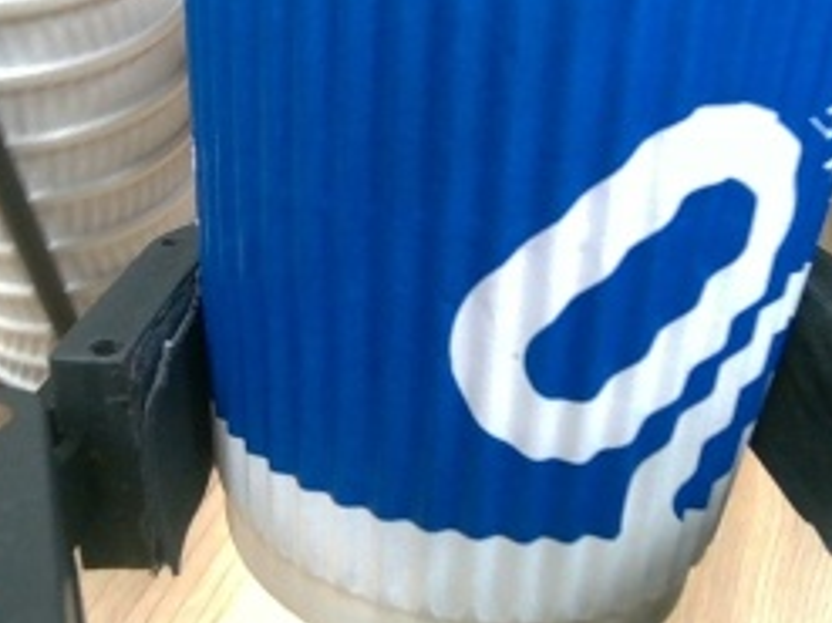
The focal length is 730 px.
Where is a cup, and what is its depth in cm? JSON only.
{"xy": [540, 21], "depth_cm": 4.7}
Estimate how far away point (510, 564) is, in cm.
6.5
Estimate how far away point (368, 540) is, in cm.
6.6
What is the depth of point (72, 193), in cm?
15.3
